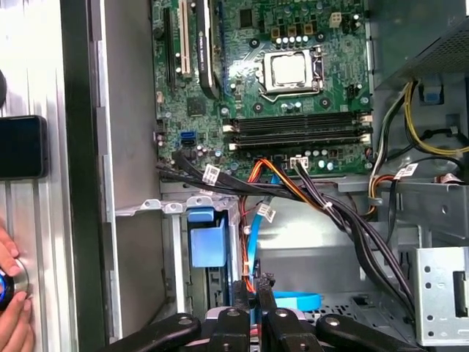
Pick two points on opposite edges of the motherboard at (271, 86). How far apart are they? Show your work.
Physical span ≈ 24.4 cm
Endpoints: (156, 90), (368, 84)
Apparent span = sqrt((368 - 156)^2 + (90 - 84)^2) = 212 px
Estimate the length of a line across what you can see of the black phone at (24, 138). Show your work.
Physical span ≈ 7.9 cm
Endpoints: (24, 116), (24, 178)
Apparent span = 178 - 116 = 62 px
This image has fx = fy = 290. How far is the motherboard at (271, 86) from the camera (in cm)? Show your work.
Distance from the camera = focal length * physical span / apparent span = 290 * 24.4 / 212 = 33.4 cm
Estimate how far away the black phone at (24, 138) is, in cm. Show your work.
Distance from the camera = focal length * physical span / apparent span = 290 * 7.9 / 62 = 37.0 cm
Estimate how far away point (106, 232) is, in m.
0.19
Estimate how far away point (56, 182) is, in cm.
37.2
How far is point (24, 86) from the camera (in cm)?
37.7
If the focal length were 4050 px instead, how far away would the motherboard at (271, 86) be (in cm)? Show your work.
Distance from the camera = focal length * physical span / apparent span = 4050 * 24.4 / 212 = 466.1 cm
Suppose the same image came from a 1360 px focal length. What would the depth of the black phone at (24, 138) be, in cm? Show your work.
Distance from the camera = focal length * physical span / apparent span = 1360 * 7.9 / 62 = 173.3 cm
